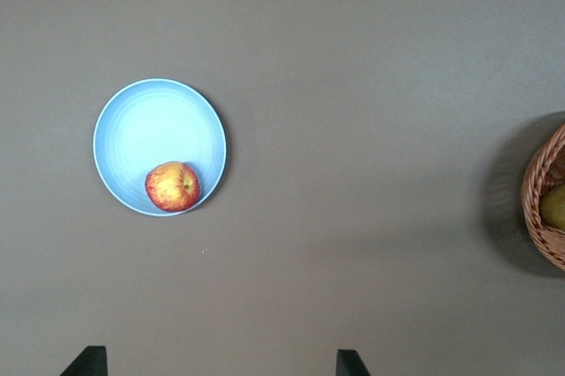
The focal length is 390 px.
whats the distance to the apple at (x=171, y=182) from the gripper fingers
403 mm
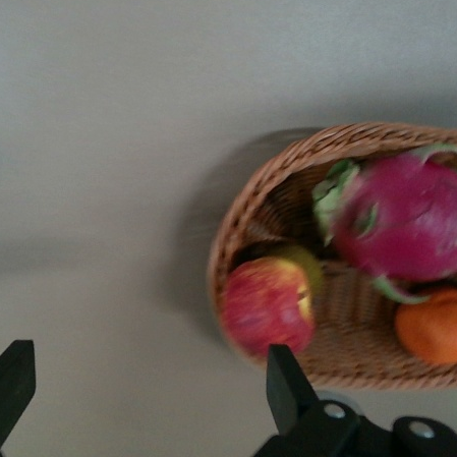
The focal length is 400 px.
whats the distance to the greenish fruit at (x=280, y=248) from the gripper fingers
203 mm
